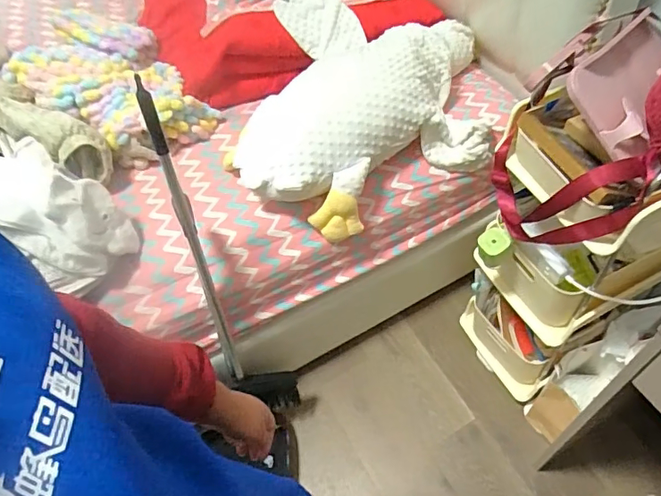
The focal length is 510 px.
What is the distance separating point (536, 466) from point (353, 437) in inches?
18.19

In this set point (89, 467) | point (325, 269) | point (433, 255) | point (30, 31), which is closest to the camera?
point (89, 467)

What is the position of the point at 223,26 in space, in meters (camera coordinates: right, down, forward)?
(-0.247, -0.524, 1.243)

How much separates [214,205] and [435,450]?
813 mm

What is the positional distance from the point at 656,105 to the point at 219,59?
1002 millimetres

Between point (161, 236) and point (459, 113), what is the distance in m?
0.760

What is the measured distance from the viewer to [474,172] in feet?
3.908

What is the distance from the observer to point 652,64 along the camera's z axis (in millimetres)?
787

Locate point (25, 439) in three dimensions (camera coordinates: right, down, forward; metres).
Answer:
(-0.099, 0.063, 0.175)

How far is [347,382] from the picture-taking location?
1.392 m

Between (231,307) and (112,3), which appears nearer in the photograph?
(231,307)

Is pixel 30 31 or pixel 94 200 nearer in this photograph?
pixel 94 200

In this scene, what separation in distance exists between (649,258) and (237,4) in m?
1.134

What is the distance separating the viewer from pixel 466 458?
48.98 inches

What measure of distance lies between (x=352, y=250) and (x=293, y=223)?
149 millimetres

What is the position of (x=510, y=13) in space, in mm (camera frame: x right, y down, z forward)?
(500, -645, 1366)

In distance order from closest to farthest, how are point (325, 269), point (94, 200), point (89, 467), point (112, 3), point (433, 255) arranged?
point (89, 467)
point (94, 200)
point (325, 269)
point (433, 255)
point (112, 3)

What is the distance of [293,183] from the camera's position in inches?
40.43

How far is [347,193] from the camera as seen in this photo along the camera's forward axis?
1047mm

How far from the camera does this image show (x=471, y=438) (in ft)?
4.158

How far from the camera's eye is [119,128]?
116.7 centimetres

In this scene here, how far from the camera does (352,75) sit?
3.686 feet
